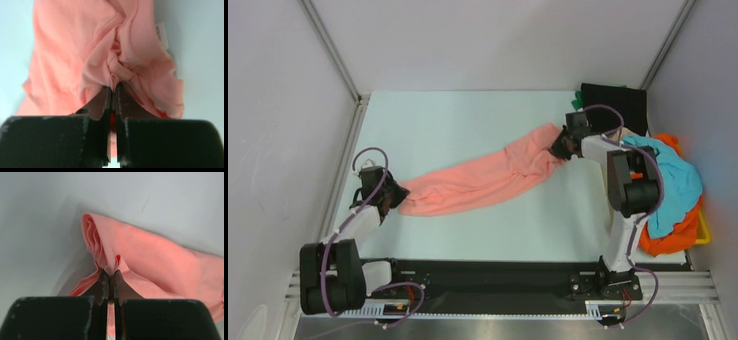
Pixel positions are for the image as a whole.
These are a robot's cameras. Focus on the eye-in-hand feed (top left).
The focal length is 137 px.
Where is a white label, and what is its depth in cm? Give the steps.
Position in the image: (160, 35)
Opposite edges: (159, 22), (164, 49)
Span in the image = √((164 − 159)² + (49 − 22)²) = 27 px
Physical span ≈ 2.3 cm
Depth = focal length × physical span ÷ span in the image = 137 × 2.3 ÷ 27 = 11.7 cm
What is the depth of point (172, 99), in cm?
12.9
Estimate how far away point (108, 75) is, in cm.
13.1
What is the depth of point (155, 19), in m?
0.115
